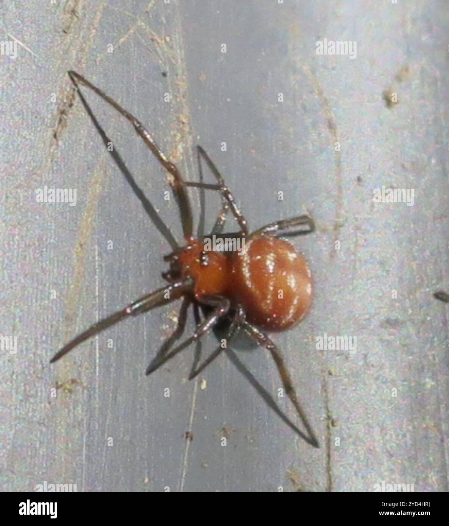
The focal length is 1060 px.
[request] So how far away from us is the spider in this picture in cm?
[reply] 3.6
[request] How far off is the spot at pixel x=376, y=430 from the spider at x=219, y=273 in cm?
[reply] 0.8
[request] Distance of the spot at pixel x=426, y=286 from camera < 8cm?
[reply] Yep
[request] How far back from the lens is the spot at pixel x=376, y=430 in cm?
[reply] 3.8
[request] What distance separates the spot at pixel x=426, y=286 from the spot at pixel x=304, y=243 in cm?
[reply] 0.5
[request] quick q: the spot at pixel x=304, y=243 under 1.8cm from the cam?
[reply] Nope
